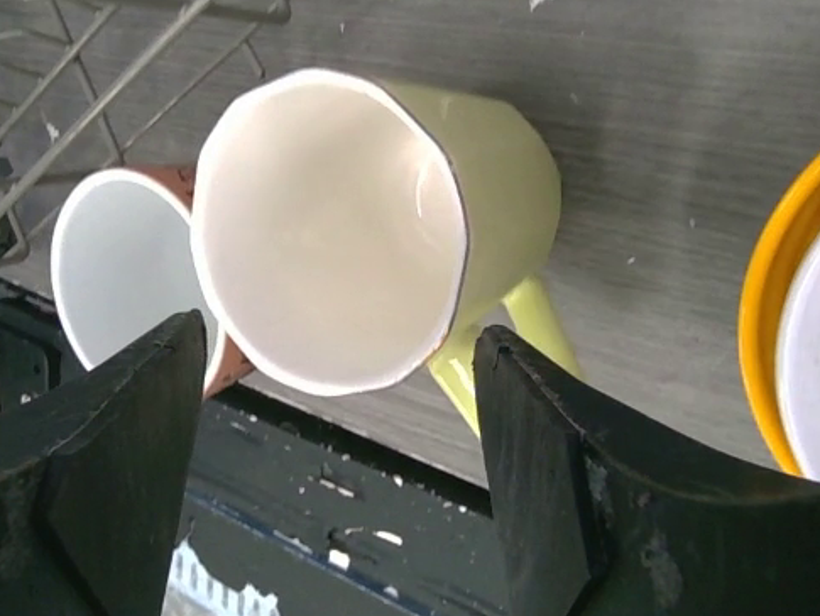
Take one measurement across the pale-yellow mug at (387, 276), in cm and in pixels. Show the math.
True span ≈ 7.5 cm
Endpoints: (368, 389), (420, 85)
Span in the image = √((420 - 368)² + (389 - 85)²) = 308 px
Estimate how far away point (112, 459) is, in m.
0.09
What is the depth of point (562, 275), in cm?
26.6
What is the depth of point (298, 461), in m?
0.35
